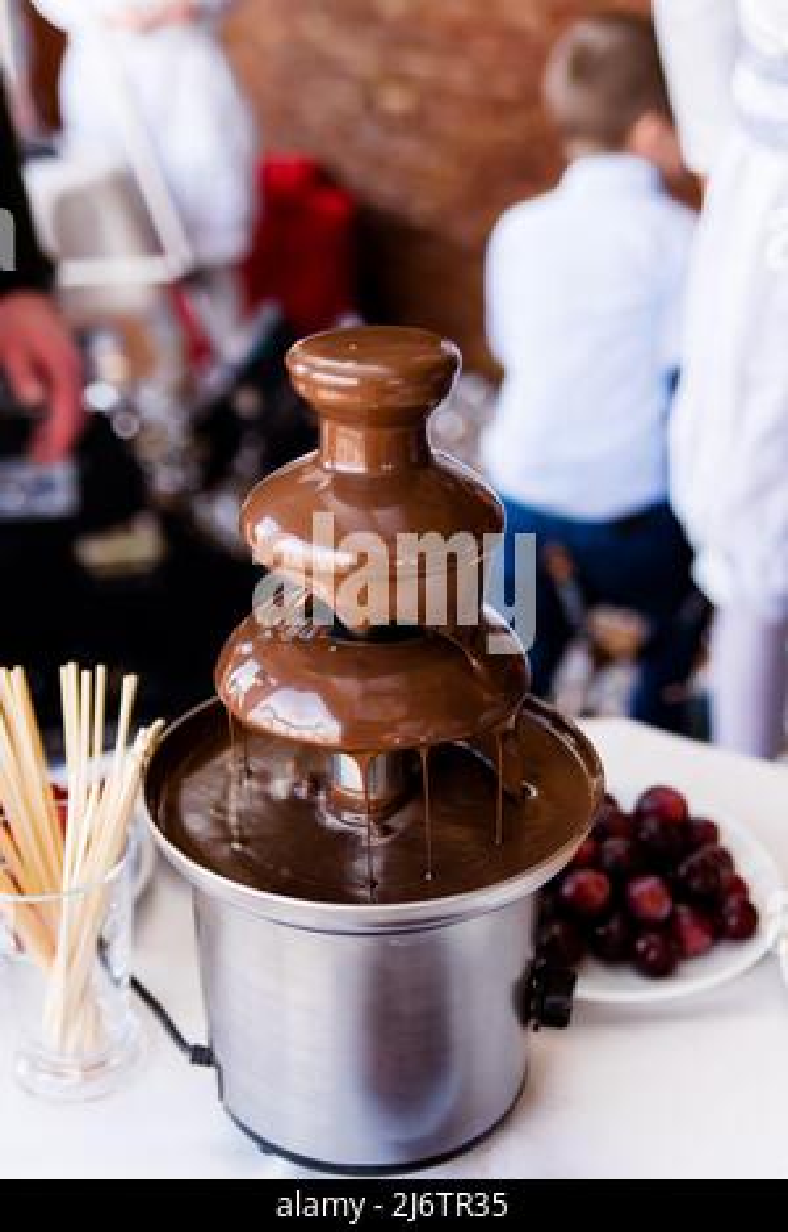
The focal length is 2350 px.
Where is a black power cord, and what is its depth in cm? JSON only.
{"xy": [172, 1031], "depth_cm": 119.0}
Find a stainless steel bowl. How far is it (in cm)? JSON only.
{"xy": [369, 1002], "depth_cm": 105.6}
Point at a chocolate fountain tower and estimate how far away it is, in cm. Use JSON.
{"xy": [371, 786], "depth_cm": 109.9}
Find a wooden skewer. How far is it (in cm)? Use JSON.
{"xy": [40, 763], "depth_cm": 113.5}
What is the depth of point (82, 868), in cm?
111.8
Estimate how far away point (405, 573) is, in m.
1.015
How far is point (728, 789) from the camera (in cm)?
142.1
